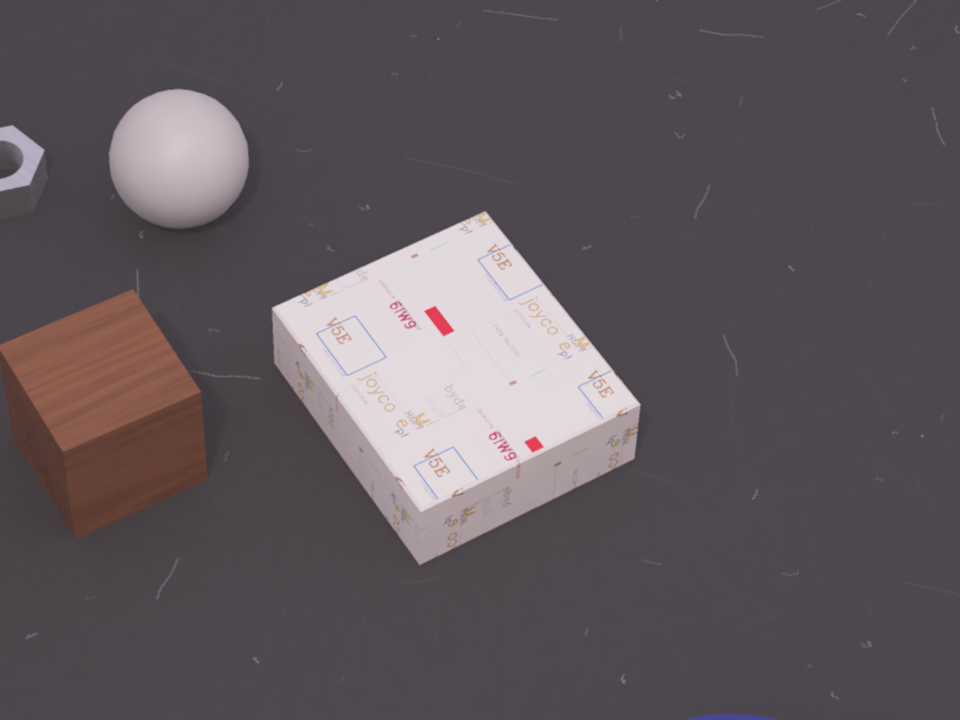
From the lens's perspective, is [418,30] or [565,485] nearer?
[565,485]

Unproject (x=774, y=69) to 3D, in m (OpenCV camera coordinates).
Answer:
(0.097, -0.095, 0.990)

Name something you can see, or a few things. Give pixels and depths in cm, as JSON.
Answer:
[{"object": "ball", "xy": [178, 159], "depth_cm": 91.0}, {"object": "block", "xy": [104, 413], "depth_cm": 84.4}]

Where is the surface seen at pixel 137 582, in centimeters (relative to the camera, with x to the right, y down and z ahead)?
(-9.8, 6.3, 86.1)

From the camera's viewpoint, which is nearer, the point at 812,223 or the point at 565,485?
the point at 565,485

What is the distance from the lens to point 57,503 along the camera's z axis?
872 mm

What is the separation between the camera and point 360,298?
2.921 ft

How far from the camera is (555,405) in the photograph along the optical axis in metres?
0.868

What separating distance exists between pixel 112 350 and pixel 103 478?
36 mm

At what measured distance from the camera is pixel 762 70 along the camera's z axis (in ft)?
3.248

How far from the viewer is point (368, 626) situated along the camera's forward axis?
85.4 cm

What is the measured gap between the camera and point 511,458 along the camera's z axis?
856mm

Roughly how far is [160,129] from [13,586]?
14.8cm

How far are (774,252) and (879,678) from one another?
15.7 centimetres

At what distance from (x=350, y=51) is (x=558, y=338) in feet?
0.516

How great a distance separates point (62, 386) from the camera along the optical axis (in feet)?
2.787

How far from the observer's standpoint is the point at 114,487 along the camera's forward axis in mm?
861

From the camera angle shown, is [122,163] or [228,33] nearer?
[122,163]
